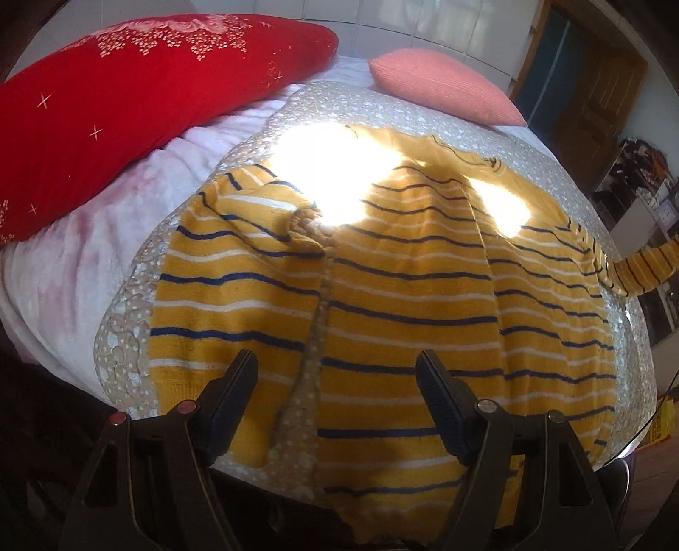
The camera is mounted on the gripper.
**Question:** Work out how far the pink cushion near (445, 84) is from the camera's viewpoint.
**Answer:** I'd estimate 43.6 centimetres.

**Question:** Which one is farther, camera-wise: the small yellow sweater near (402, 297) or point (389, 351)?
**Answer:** The small yellow sweater near (402, 297) sits farther back.

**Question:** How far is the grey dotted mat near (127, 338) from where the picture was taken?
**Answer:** I'd say 14.2 centimetres.

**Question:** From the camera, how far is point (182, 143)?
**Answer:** 29.5 centimetres from the camera.

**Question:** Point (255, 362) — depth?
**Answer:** That's 10.8 centimetres.

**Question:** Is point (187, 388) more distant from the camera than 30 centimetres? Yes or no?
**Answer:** No.

